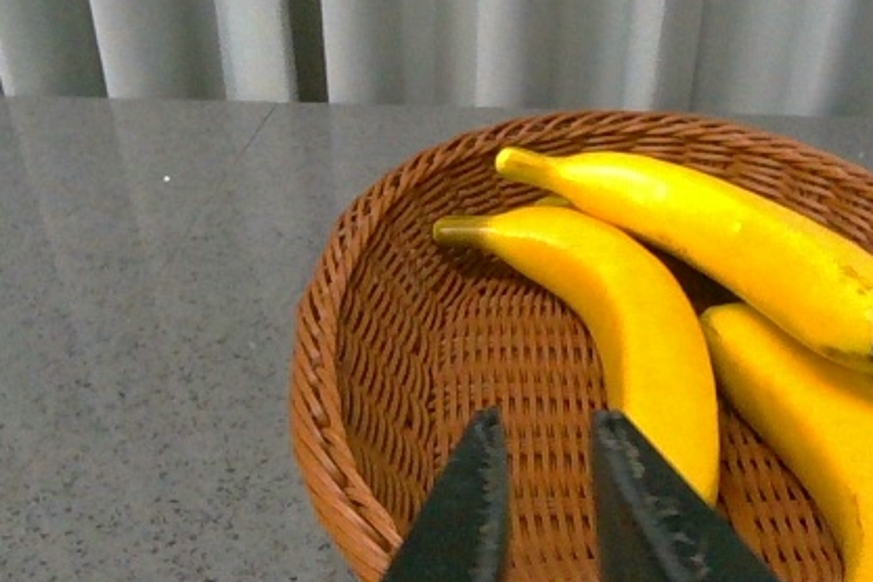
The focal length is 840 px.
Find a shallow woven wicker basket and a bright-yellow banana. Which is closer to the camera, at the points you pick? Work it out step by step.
Shallow woven wicker basket: at (421, 336), depth ~ 35.2 cm
Bright-yellow banana: at (790, 264), depth ~ 28.7 cm
Compare the depths: 28.7 < 35.2
Closer: bright-yellow banana
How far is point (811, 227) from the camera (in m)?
0.300
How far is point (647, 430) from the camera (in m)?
0.265
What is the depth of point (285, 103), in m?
0.636
